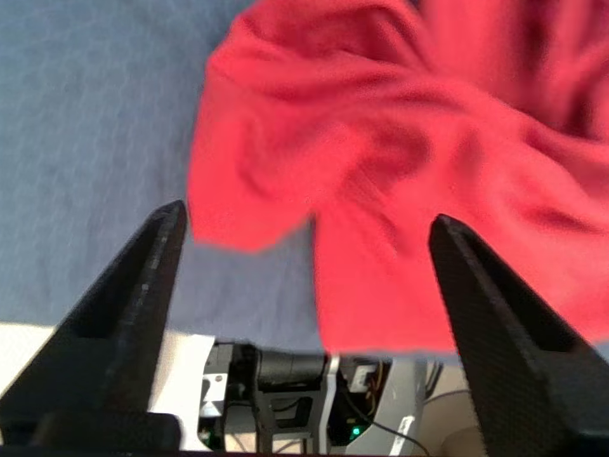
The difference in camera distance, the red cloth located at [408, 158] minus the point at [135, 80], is 3 cm.
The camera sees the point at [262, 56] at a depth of 15 cm.
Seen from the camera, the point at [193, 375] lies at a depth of 62 cm.
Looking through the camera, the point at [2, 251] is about 16 cm away.
